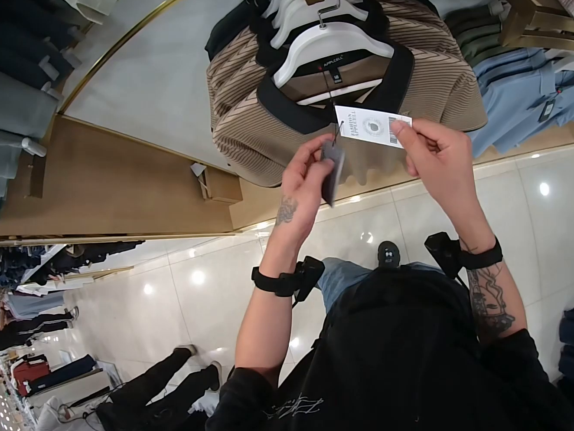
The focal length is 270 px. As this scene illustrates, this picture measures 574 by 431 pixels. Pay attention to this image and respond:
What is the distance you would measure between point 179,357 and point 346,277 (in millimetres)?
1669

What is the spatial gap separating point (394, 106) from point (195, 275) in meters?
1.751

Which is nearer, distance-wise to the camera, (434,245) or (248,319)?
(434,245)

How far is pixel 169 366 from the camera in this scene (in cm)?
155.4

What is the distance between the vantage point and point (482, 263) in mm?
257

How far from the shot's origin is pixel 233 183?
150.4 cm

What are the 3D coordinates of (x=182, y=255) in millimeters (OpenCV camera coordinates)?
(-766, 276, 1811)

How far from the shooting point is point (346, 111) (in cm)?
30.9

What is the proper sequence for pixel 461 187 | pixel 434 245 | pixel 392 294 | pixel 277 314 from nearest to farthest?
pixel 461 187 < pixel 434 245 < pixel 277 314 < pixel 392 294

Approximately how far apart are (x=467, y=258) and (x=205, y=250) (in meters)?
1.665

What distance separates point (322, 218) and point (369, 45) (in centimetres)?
126.8

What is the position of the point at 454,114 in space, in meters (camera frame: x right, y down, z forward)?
(0.343, -0.222, 0.449)

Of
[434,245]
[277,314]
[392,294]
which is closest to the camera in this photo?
[434,245]

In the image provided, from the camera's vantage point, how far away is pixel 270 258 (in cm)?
34.9

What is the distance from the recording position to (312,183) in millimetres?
325

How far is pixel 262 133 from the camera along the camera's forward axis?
45.5 cm

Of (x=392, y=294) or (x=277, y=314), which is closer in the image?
(x=277, y=314)

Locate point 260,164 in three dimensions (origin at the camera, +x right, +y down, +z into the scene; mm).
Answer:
(-59, -110, 567)

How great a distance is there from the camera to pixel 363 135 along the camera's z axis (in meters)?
0.321

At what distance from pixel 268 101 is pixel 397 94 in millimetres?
178

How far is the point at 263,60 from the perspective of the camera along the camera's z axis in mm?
353

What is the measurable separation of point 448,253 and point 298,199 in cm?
20.7
